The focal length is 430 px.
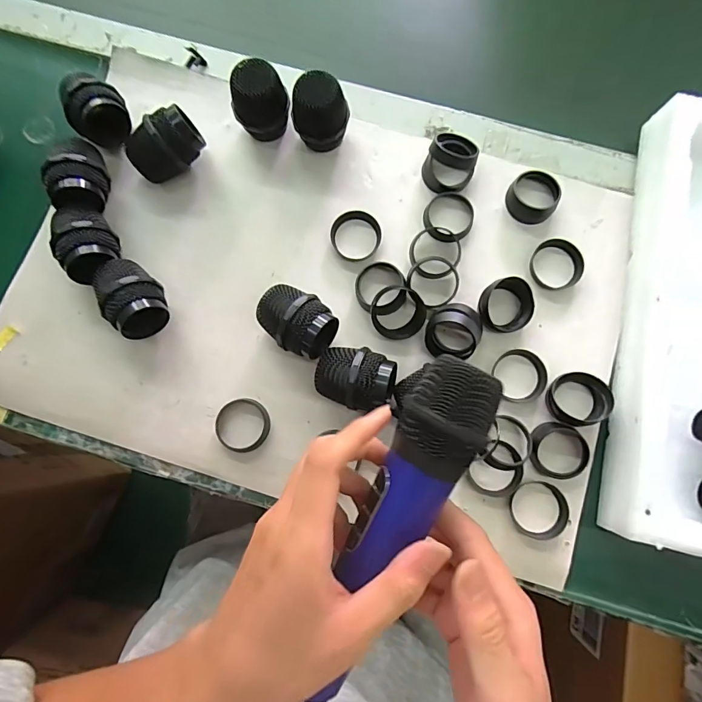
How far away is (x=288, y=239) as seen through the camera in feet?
1.278

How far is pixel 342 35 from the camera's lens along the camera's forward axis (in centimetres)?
55.3

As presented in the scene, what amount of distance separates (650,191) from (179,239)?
40.6cm

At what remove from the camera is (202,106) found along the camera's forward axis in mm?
402

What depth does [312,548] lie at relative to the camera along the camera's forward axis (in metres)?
0.192

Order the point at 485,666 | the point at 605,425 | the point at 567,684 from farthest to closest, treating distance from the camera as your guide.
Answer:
the point at 567,684 → the point at 605,425 → the point at 485,666

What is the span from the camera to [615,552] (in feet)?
1.133

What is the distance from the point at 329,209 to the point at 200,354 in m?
0.172

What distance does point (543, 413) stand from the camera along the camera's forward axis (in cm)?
36.4

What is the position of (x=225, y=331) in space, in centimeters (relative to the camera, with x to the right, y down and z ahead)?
(-10.7, -1.7, 37.1)

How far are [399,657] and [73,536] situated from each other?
2.664 ft

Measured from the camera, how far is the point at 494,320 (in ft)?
1.220

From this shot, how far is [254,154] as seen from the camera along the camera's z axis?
15.79 inches

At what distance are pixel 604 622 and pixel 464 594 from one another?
19.31 inches

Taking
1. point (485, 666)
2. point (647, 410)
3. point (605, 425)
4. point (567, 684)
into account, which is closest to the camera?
point (485, 666)

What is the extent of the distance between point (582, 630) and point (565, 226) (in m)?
0.546

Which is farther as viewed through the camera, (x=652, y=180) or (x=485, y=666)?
(x=652, y=180)

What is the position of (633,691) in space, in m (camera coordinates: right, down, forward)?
(0.325, 0.391, 0.499)

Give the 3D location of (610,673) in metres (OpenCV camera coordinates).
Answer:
(0.312, 0.387, 0.521)

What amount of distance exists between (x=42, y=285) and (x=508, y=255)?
40.9cm

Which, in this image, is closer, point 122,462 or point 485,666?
point 485,666

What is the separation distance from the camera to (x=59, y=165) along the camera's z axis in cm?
34.9
